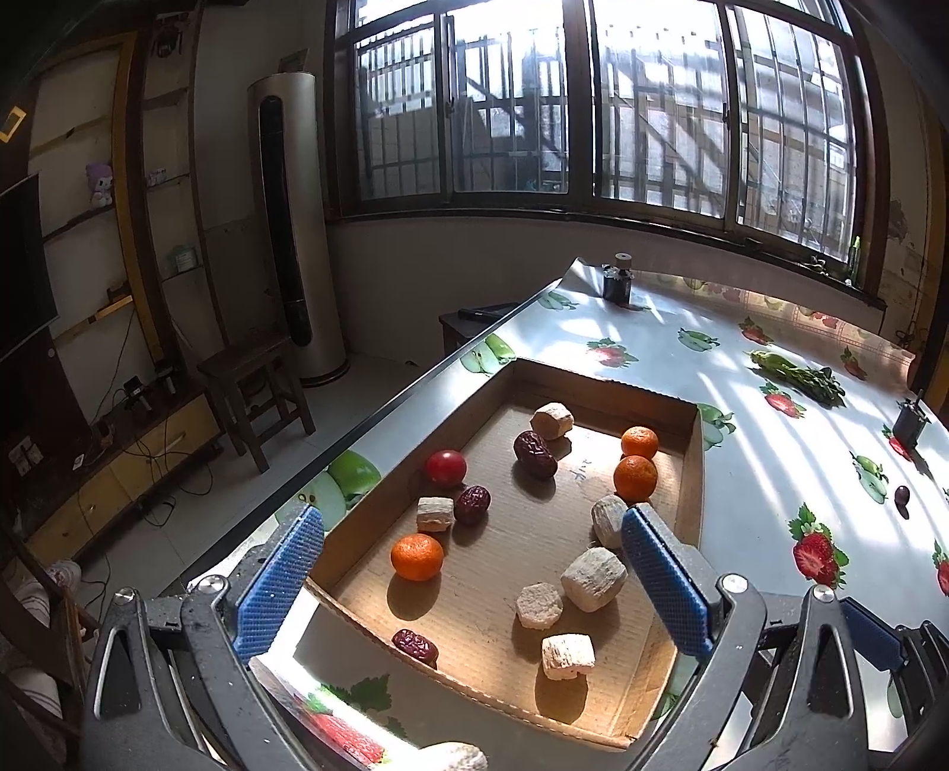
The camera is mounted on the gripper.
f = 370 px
> The camera defines the axes x right, y down, z forward. What's the position of the beige cylindrical chunk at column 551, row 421 relative to it in centimetres?
[6.8, 1.9, 31.1]
> Give the position of the date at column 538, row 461 in the camera frame (x right, y down, z forward), in centimetres.
[5.0, 4.8, 27.5]
